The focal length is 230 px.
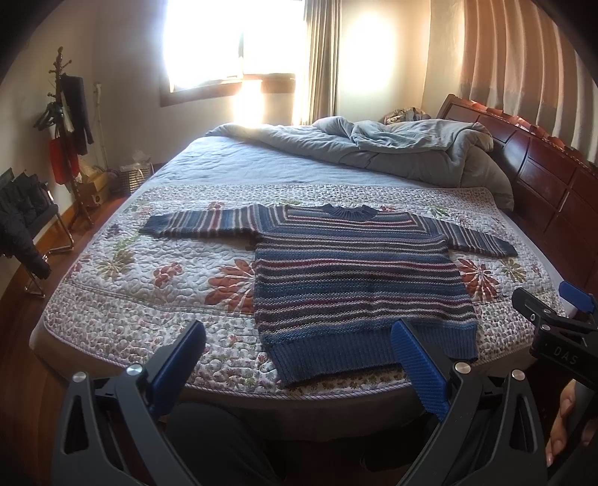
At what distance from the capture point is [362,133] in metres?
1.164

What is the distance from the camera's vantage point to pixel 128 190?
1809 millimetres

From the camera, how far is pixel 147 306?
15.91 inches

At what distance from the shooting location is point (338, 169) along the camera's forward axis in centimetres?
109.3

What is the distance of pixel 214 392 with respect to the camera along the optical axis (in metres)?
0.302

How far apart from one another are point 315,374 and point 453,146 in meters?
1.218

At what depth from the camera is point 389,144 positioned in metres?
1.021

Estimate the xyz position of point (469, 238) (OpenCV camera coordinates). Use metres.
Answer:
(0.591, -0.057, 0.634)

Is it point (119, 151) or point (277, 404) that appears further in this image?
point (119, 151)

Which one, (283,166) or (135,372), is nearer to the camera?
(135,372)

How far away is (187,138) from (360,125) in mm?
1710

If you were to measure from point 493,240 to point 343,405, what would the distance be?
804 millimetres

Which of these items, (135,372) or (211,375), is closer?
(135,372)

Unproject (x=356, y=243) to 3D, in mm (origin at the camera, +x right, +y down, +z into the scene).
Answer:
(150, -30, 588)

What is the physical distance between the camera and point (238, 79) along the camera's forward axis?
165.5 centimetres

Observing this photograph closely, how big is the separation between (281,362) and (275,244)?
30.0 centimetres

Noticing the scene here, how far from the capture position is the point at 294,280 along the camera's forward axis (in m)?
0.481
